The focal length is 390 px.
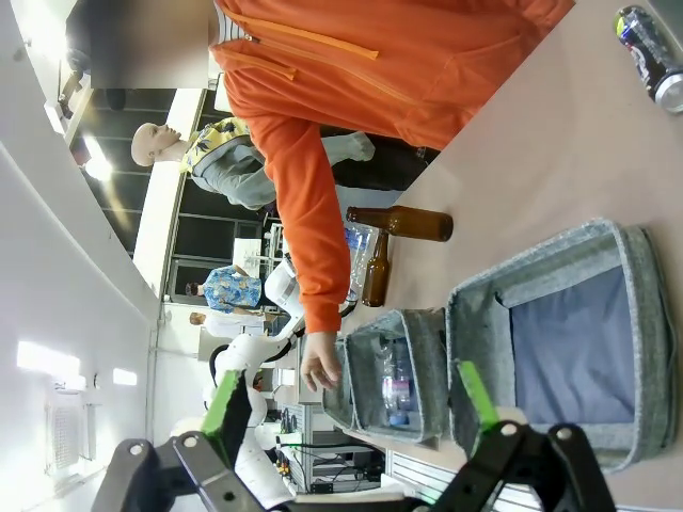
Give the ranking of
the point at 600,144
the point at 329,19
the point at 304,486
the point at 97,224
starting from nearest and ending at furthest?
the point at 600,144
the point at 329,19
the point at 304,486
the point at 97,224

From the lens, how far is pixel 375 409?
0.80 metres

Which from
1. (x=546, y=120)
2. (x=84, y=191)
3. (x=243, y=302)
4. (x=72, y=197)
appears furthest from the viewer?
(x=243, y=302)

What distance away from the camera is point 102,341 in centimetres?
332.2

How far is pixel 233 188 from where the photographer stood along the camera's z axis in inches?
47.25

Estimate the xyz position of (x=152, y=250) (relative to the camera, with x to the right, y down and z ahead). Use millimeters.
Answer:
(-2921, -197, 5475)

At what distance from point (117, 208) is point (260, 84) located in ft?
17.21

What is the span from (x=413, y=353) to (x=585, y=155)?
0.37 meters

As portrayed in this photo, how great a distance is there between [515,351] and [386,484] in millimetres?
805

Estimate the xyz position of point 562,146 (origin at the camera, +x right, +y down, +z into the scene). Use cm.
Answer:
(28.3, -14.8, 41.9)

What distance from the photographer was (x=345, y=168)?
1351 mm

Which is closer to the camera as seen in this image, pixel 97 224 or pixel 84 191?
pixel 84 191

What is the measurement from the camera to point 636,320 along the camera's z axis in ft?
0.77

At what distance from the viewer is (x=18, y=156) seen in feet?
5.53

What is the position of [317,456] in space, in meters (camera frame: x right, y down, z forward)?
(-0.143, 1.188, 2.161)

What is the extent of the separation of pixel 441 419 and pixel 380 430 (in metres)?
0.21

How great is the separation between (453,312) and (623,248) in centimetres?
27.7

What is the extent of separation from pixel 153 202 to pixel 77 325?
3307 mm

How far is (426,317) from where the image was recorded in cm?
60.2

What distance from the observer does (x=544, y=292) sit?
0.43 meters

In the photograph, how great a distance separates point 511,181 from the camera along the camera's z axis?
1.706 feet

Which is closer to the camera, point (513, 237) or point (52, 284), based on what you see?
point (513, 237)
